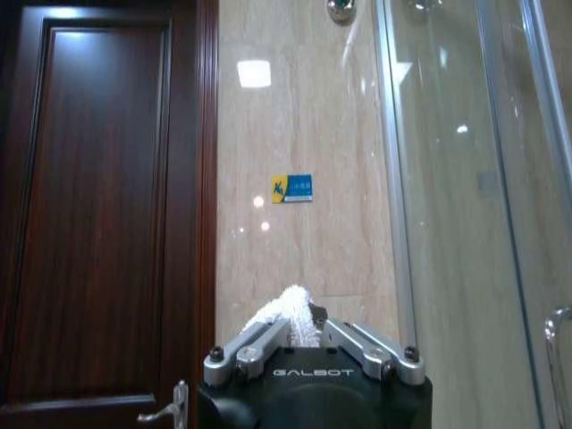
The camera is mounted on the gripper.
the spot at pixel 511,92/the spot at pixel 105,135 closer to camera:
the spot at pixel 511,92
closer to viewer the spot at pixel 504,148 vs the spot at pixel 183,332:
the spot at pixel 504,148
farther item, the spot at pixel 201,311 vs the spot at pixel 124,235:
the spot at pixel 124,235
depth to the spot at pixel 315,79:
91.3 centimetres
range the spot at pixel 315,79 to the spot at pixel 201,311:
61.8 centimetres
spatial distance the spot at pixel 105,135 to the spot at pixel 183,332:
55.8 centimetres
